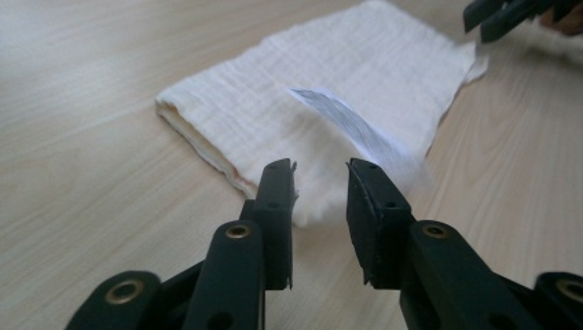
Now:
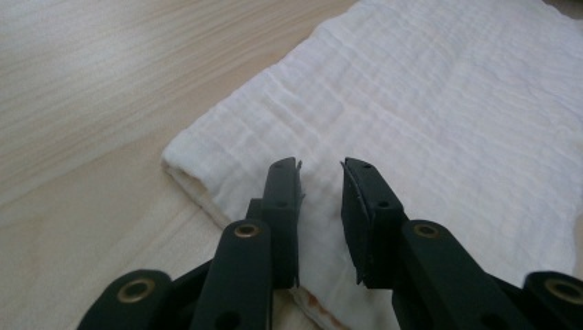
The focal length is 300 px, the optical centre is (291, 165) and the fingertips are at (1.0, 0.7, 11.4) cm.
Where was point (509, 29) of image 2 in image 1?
[408, 47]
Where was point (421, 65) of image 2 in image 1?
[333, 63]
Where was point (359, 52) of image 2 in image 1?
[289, 53]
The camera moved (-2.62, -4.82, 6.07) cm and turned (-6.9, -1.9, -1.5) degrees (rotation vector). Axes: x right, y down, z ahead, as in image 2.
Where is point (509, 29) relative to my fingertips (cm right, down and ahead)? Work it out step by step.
Same point in image 1: (408, 47)
Lens distortion: small
Without the rotation = (408, 47) rotated by (6.9, 1.9, 1.5) degrees = (431, 4)
Shift in x = 431 - 509 = -78 px
Pixels from centre = 431 - 291 = 140 px
Depth = (focal length * move right - pixels from centre * move ahead) / shift = (300 * (-2.62) - 140 * 6.07) / (-78) = (-786 - 849.8) / (-78) = -1635.8 / (-78) = 21.0 cm
Right of the camera ~ 15.5 cm
Down from the camera ~ -9.6 cm
From the fingertips = (right, down, depth) - fingertips = (15.5, -9.6, 21.0) - (1.0, 0.7, 11.4) = (14.5, -10.3, 9.6) cm
Between the fingers? no
